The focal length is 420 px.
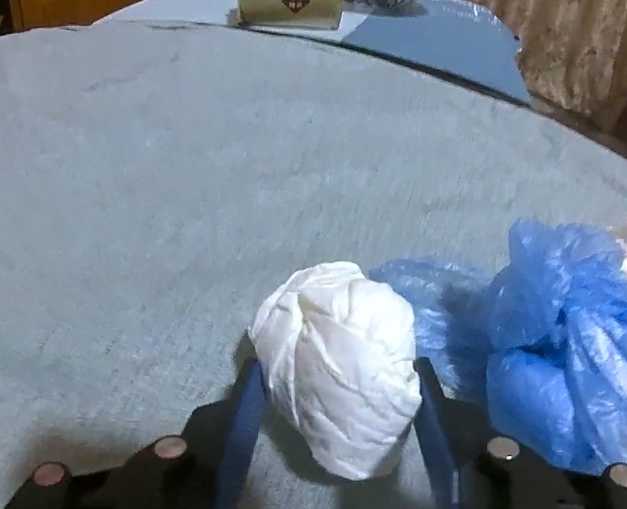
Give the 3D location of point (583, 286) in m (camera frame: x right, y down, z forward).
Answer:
(0.090, 0.010, 0.120)

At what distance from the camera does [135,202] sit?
0.199 meters

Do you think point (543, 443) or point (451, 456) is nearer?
point (451, 456)

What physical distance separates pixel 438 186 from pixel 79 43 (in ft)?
1.346

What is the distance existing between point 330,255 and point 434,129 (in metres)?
0.148

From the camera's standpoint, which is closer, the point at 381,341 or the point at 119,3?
the point at 381,341

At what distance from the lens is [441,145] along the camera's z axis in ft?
0.862

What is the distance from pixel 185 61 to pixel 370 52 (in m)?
0.193

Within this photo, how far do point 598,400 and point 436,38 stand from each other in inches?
19.92

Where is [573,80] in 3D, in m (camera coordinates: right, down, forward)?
(1.263, -0.877, 1.654)

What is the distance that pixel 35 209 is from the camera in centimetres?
19.2

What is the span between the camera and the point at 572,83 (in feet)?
5.455

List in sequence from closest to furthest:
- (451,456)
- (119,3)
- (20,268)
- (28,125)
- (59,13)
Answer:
(451,456)
(20,268)
(28,125)
(59,13)
(119,3)

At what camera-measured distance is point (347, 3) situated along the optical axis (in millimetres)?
522

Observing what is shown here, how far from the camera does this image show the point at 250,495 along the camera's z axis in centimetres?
11.4

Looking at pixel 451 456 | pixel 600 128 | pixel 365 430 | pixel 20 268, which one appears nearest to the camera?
pixel 451 456

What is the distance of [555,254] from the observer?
0.412 ft

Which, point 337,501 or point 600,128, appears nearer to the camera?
point 337,501

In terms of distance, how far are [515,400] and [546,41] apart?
2.180 m

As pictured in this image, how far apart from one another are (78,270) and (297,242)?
101mm

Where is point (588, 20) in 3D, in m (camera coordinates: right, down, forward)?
(1.270, -1.128, 1.436)

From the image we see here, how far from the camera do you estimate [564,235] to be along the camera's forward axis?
141 millimetres

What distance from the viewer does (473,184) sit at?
0.776ft
